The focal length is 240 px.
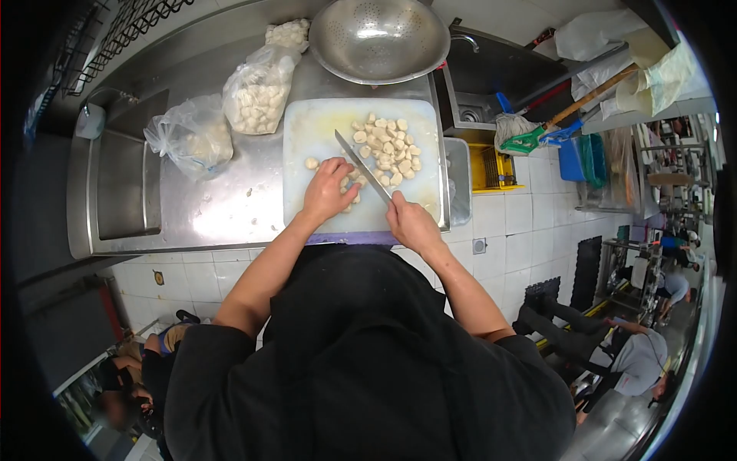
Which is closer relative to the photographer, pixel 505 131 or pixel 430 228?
pixel 430 228

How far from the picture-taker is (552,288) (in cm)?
170.2

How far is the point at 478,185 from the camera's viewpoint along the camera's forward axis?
1395 millimetres

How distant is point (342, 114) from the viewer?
0.536 m

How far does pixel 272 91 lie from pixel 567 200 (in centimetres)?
240.9

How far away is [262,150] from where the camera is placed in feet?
1.828

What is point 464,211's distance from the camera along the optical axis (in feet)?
3.379

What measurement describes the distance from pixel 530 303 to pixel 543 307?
209mm

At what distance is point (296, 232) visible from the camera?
436 millimetres

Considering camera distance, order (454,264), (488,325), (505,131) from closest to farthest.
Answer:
(488,325), (454,264), (505,131)

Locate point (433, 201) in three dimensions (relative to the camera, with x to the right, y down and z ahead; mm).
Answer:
(153, -52, 579)

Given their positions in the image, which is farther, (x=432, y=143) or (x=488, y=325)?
(x=432, y=143)

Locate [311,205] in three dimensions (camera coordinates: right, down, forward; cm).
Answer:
(-12.4, -3.6, 47.3)

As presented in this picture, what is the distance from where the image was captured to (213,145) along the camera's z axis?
44.0 cm

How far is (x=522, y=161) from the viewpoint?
1576 mm

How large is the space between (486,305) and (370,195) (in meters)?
0.353

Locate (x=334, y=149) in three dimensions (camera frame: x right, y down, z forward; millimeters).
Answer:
(-91, -174, 543)

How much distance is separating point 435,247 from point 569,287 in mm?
2358

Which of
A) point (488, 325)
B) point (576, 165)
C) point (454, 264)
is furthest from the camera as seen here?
point (576, 165)

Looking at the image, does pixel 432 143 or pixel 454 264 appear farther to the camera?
pixel 432 143

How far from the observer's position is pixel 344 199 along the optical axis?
50.6cm

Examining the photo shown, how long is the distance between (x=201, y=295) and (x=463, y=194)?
74.36 inches

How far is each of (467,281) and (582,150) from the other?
1919 millimetres
